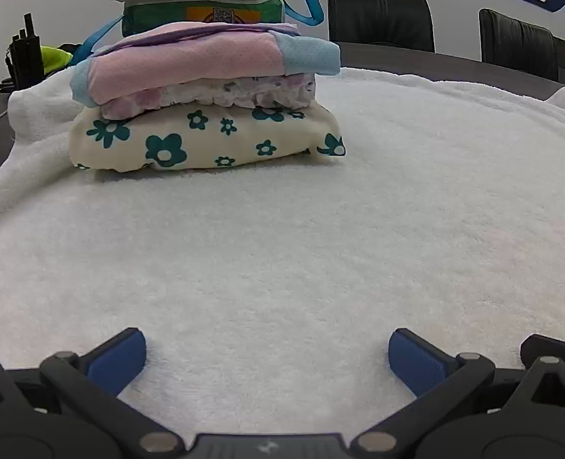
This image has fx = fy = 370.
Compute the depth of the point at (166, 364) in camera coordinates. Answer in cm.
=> 14.0 cm
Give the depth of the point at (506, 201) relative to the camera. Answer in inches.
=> 10.1 in
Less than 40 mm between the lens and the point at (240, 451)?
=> No
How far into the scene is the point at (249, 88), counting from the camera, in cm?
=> 24.2 cm
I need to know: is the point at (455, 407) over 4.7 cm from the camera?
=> Yes
